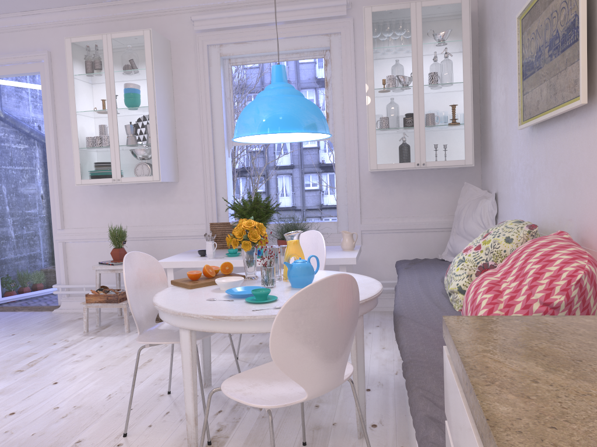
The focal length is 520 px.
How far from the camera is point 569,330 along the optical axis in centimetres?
96

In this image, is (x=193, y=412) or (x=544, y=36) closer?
(x=193, y=412)

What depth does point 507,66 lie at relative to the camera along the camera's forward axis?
3.38 meters

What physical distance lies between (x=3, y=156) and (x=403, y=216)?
433 centimetres

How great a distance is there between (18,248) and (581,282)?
5722mm

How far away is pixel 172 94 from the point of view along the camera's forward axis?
4.82 metres

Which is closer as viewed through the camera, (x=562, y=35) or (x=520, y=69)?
(x=562, y=35)

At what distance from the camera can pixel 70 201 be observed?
509 centimetres

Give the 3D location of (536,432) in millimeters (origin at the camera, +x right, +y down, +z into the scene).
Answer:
(267, 234, 580)

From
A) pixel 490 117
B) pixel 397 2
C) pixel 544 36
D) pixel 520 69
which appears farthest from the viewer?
pixel 397 2

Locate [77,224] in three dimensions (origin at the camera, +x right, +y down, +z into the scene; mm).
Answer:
(-2177, 9, 5102)

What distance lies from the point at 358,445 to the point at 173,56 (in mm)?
3868

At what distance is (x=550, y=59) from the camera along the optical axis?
2311 mm

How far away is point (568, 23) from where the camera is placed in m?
2.08

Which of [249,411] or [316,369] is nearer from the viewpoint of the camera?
[316,369]

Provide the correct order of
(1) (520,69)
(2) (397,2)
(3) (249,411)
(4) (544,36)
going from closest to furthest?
(4) (544,36) → (3) (249,411) → (1) (520,69) → (2) (397,2)

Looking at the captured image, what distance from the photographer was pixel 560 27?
2.17 meters

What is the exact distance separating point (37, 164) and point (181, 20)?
254 cm

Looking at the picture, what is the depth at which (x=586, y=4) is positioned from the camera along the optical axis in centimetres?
205

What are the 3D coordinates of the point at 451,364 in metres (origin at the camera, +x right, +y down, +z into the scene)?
(0.29, 0.27, 0.99)

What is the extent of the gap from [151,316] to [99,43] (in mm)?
2892

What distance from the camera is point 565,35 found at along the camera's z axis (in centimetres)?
212

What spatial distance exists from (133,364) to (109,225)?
77.8 inches
